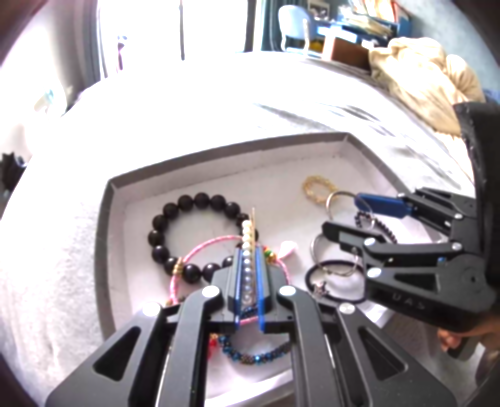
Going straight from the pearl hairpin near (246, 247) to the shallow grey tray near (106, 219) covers 4.6 inches.
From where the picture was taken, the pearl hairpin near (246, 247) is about 4.7 inches away.
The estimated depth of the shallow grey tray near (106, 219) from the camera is 4.9 inches.
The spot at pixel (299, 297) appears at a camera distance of 2.9 inches.
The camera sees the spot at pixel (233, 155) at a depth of 7.3 inches.
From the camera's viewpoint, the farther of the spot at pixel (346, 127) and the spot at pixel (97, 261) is the spot at pixel (346, 127).
